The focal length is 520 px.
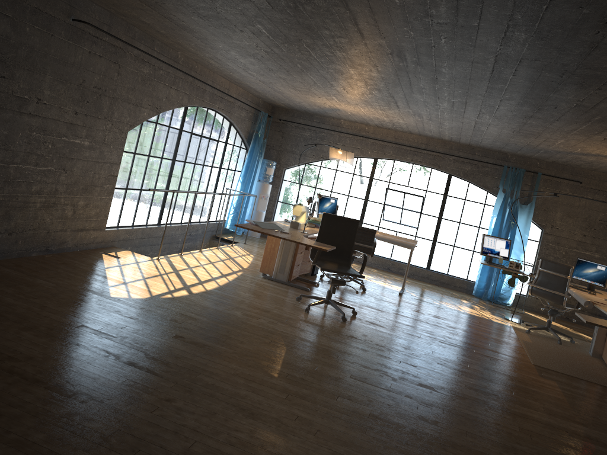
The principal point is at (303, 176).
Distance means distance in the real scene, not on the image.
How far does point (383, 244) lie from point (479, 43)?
18.3 meters

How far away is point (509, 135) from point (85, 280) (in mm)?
5499

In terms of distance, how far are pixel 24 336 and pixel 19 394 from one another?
74 centimetres

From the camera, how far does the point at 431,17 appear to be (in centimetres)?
328

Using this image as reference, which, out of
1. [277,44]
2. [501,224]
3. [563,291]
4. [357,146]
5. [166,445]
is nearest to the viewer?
[166,445]

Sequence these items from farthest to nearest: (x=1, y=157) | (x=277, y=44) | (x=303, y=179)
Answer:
(x=303, y=179) → (x=277, y=44) → (x=1, y=157)

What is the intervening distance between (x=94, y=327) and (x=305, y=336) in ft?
5.78

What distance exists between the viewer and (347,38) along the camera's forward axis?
13.8 feet

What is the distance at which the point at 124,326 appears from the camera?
379 cm

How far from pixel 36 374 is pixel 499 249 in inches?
253

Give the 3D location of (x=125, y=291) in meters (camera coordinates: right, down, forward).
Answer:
(-1.58, 1.01, 4.63)

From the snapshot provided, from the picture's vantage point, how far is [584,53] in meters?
3.28

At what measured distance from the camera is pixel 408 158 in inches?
372

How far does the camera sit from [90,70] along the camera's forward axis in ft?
17.2

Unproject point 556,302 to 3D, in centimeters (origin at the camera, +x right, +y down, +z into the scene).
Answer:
(327, 163, 676)

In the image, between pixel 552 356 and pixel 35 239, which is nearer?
pixel 35 239

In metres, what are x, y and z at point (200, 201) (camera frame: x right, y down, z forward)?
(-6.79, 1.61, 34.52)

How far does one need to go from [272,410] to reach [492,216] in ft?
22.3

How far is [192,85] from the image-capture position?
7.17 meters

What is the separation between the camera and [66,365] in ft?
9.81

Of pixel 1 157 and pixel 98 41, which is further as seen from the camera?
pixel 98 41

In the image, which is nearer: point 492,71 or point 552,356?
point 492,71

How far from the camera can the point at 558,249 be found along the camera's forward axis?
8709 millimetres
